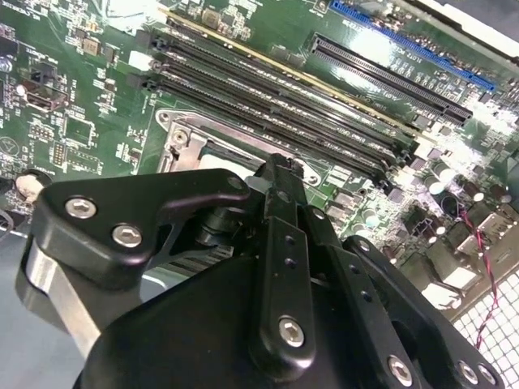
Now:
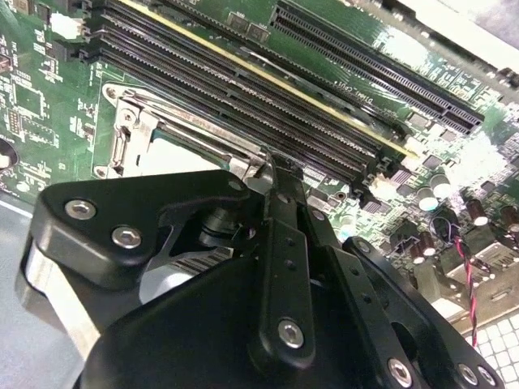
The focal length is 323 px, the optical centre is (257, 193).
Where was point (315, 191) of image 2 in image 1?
[341, 190]
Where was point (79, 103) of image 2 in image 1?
[129, 130]
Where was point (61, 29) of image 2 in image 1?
[138, 63]
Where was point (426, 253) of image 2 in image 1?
[438, 232]
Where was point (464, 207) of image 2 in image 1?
[461, 189]
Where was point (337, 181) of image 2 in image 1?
[360, 179]
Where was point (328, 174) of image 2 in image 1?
[352, 173]
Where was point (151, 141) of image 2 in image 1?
[198, 158]
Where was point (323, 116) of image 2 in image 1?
[349, 123]
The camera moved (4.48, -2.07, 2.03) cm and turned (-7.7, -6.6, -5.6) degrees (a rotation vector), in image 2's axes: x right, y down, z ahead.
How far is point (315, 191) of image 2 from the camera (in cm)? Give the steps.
In image 1: (341, 190)
Lens distortion: small
Without the rotation = (341, 190) rotated by (7.7, 6.6, 5.6) degrees = (385, 156)
Parallax in x = 385 − 315 = 70 px
Pixels from centre = 385 − 257 = 128 px
Depth = (focal length × move right − pixels from centre × move ahead) / parallax = (323 × 4.48 − 128 × 2.03) / 70 = (1447.04 − 259.84) / 70 = 1187.2 / 70 = 17.0 cm
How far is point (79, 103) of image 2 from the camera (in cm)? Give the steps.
In image 1: (129, 130)
Lens distortion: small
Without the rotation = (129, 130) rotated by (7.7, 6.6, 5.6) degrees = (175, 76)
Parallax in x = 175 − 79 = 96 px
Pixels from centre = 175 − 257 = -82 px
Depth = (focal length × move right − pixels from centre × move ahead) / parallax = (323 × 4.48 − (-82) × 2.03) / 96 = (1447.04 − (-166.46)) / 96 = 1613.5 / 96 = 16.8 cm
